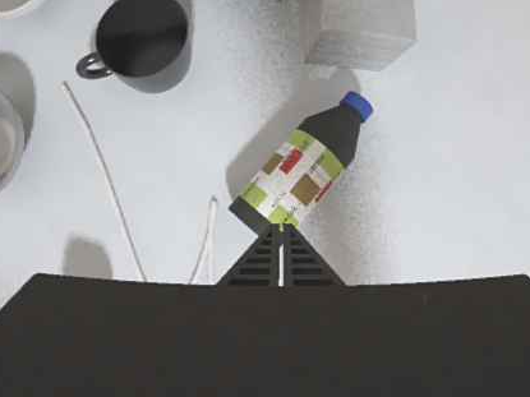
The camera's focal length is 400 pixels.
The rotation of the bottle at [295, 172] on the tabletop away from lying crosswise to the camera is 49 deg.
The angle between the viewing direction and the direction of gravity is 4 deg.
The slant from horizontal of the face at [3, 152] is 1 deg.
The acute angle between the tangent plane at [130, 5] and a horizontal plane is 89 deg.
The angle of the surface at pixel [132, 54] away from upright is 90 deg.
